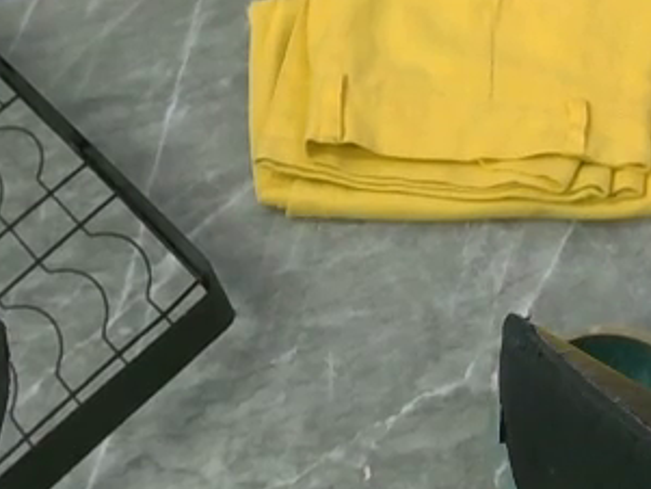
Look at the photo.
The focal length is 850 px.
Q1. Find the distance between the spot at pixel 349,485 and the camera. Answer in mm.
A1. Somewhere near 469mm.

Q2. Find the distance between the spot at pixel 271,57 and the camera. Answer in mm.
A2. Somewhere near 590mm.

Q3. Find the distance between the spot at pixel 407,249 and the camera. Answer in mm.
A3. Somewhere near 531mm.

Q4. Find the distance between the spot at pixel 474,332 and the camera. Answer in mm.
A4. Somewhere near 501mm.

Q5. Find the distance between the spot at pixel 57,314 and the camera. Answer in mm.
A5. Somewhere near 539mm.

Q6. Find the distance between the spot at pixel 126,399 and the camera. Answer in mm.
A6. Somewhere near 468mm.

